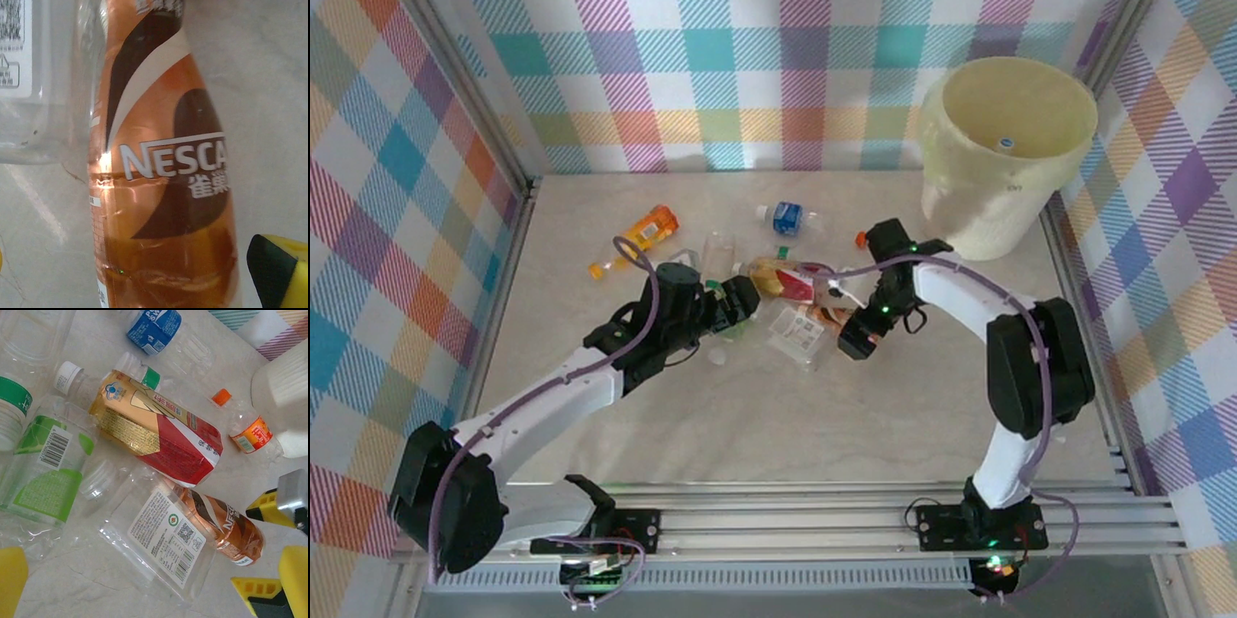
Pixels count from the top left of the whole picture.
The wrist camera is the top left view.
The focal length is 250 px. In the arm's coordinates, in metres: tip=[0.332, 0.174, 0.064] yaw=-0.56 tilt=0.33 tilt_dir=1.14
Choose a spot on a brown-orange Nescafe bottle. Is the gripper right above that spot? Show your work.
Brown-orange Nescafe bottle: at (161, 193)
Spot straight below the gripper: (124, 249)
Offset right in the image ~ 0.012 m
Offset up in the image ~ 0.024 m
Image right, in the arm's axes = (cos(yaw), sin(yaw)) = (cos(-0.56), sin(-0.56)) = (0.847, -0.531)
Image up, in the arm's axes = (-sin(yaw), cos(yaw)) = (0.531, 0.847)
Move = offset right * image right + offset up * image up = 0.012 * (0.847, -0.531) + 0.024 * (0.531, 0.847) = (0.023, 0.014) m
Target = tip + move = (0.332, 0.174) + (0.023, 0.014) = (0.355, 0.188) m
Length of the move = sqrt(0.023**2 + 0.014**2) = 0.027 m
Lined up (within 0.02 m)? 0.027 >= 0.02, so no
